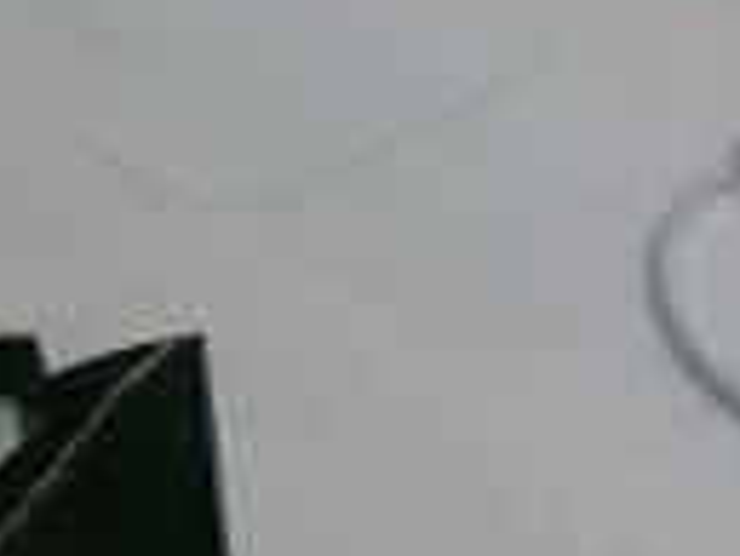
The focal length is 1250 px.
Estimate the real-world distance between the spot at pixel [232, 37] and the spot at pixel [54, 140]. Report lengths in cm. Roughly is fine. 7 centimetres
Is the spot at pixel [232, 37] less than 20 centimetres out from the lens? Nope
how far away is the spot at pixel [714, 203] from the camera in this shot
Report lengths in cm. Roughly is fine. 34 centimetres
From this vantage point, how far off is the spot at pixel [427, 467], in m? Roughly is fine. 0.27 metres
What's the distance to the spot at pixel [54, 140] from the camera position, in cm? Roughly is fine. 36 centimetres
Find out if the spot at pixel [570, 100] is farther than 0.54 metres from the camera Nope
